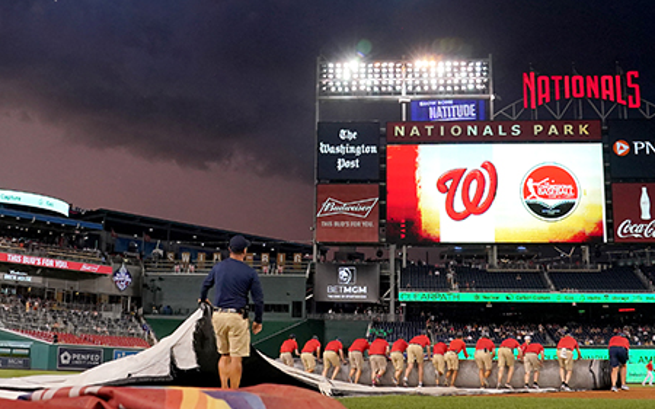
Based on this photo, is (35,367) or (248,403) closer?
(248,403)

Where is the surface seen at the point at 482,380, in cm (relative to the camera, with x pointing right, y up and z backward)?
(398, -457, -1976)

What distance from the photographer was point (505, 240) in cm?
3957

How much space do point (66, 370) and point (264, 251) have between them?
178ft

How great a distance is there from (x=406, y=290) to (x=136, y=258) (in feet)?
72.2

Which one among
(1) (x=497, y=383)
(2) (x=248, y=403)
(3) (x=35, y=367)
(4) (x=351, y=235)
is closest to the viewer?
(2) (x=248, y=403)

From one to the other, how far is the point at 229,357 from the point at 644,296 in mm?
36484

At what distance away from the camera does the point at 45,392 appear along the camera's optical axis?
2.87 metres

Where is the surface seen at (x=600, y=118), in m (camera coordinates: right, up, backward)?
(14.91, 4.77, -41.91)

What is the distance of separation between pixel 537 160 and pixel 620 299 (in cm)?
828

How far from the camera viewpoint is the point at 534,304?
145ft

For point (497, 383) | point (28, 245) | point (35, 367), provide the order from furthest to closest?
point (28, 245), point (35, 367), point (497, 383)

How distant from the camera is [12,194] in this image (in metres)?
55.1

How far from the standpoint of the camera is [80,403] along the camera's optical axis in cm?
223

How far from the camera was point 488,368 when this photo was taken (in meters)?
19.7

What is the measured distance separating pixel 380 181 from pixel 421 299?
6788 millimetres

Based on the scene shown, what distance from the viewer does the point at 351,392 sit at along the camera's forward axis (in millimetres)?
15160

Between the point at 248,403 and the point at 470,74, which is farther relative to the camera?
the point at 470,74

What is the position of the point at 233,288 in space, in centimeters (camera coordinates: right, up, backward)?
(-105, -94, -811)

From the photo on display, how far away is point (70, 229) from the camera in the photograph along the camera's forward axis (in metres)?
58.8

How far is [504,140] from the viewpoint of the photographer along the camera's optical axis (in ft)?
133

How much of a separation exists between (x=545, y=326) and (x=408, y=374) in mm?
24901

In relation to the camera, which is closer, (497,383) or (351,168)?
(497,383)
